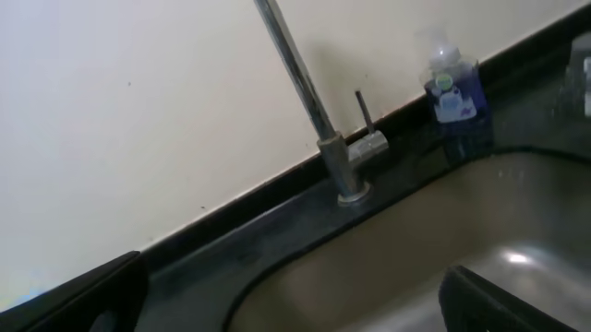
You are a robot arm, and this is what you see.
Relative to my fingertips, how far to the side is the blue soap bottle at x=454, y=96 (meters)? 0.200 meters right
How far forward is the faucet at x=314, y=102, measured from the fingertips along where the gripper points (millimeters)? ~298 millimeters
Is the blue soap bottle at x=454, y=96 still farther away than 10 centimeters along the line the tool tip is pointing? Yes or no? Yes
